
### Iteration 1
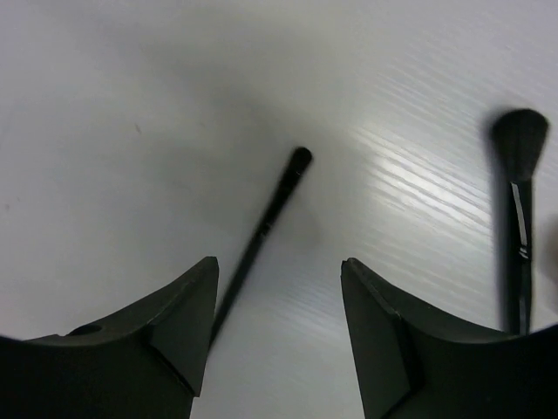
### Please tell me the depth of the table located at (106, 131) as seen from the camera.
6.9 in

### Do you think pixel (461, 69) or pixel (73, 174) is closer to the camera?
Pixel (461, 69)

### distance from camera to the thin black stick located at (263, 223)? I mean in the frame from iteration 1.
7.1 in


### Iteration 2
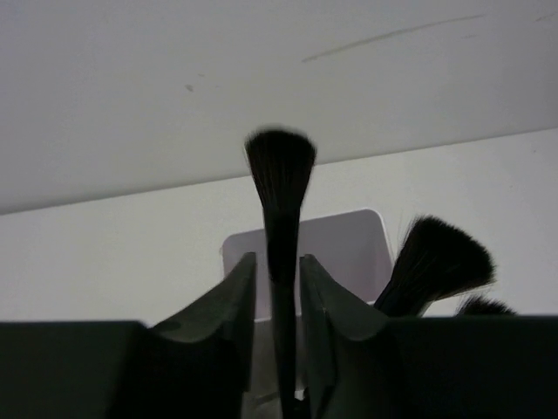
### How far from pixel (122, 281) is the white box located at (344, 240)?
11.4 in


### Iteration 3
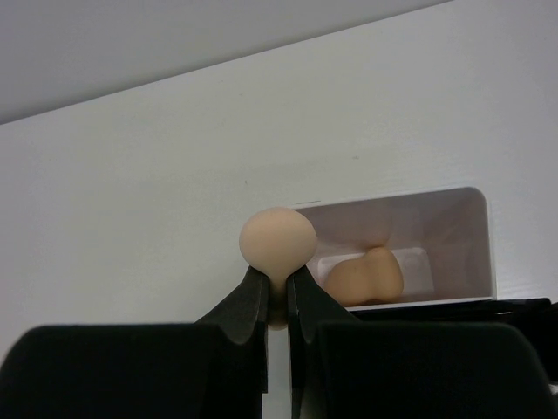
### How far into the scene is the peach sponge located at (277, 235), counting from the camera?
4.9 in

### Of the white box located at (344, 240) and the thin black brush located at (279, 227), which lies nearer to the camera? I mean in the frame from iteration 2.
The thin black brush

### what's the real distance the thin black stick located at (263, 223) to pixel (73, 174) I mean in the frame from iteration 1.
4.2 in

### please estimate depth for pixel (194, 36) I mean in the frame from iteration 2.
14.0 in

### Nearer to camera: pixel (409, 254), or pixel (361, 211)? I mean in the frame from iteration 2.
Pixel (409, 254)

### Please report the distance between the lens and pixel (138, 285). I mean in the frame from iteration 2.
14.8 in

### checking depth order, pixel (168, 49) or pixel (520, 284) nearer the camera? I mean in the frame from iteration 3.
Pixel (520, 284)

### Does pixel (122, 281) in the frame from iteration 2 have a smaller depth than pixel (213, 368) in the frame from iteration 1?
Nope

